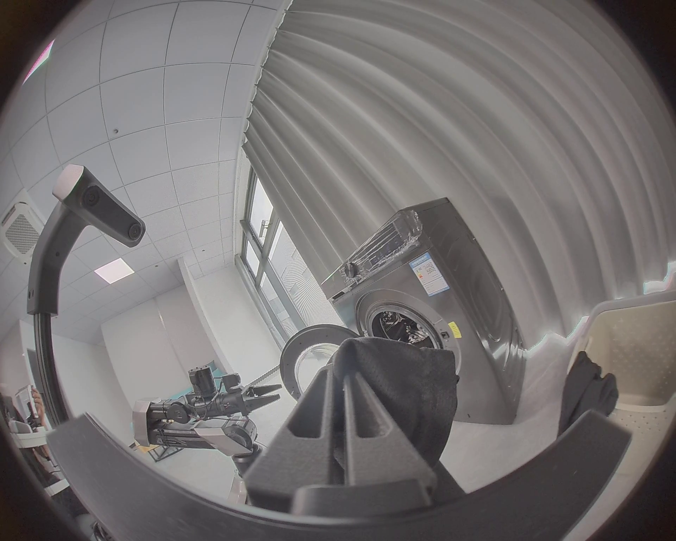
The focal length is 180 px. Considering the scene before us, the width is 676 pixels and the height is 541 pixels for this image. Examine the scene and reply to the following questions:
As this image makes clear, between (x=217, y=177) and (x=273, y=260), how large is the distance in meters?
1.54

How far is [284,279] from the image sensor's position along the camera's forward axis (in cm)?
291.3

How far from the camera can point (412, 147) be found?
0.69 metres

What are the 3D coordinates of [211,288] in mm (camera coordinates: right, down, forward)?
(-2967, 423, 3732)

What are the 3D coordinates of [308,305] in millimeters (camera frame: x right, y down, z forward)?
(-433, 523, 2634)

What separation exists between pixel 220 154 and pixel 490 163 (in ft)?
8.62

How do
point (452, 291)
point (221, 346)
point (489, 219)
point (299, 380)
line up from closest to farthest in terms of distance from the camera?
point (452, 291) < point (489, 219) < point (299, 380) < point (221, 346)

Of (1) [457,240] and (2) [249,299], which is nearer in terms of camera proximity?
(1) [457,240]

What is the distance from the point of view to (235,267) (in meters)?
4.19

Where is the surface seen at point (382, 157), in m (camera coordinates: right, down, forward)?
(0.233, -0.594, 0.854)

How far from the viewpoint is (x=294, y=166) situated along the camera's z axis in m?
1.34

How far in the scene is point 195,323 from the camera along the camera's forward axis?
3338 millimetres

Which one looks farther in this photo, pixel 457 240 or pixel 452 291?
pixel 457 240

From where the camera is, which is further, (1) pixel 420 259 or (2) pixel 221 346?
(2) pixel 221 346

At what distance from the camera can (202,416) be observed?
0.969 ft

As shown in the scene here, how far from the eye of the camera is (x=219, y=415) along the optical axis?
0.31 metres

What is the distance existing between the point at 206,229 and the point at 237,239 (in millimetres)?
855

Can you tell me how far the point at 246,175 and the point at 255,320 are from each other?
3.06m

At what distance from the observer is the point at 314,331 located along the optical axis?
2.614 feet

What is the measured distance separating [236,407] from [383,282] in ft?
1.76

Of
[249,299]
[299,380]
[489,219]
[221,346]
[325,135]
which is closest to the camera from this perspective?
[489,219]

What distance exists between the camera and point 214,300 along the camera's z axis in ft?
11.99

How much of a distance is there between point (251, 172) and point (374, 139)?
222.4 cm
